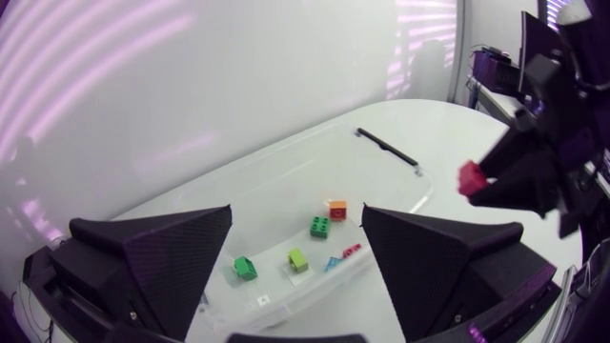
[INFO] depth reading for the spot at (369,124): 65.4 centimetres
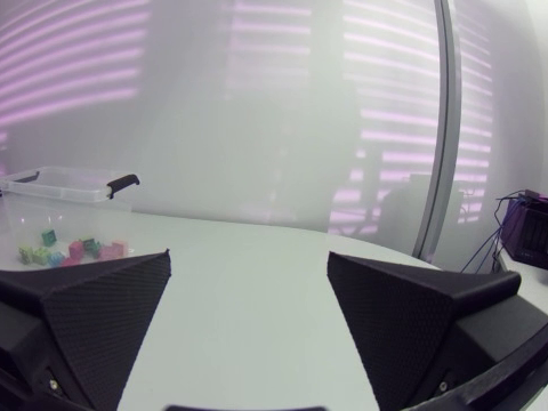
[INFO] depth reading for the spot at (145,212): 77.8 centimetres
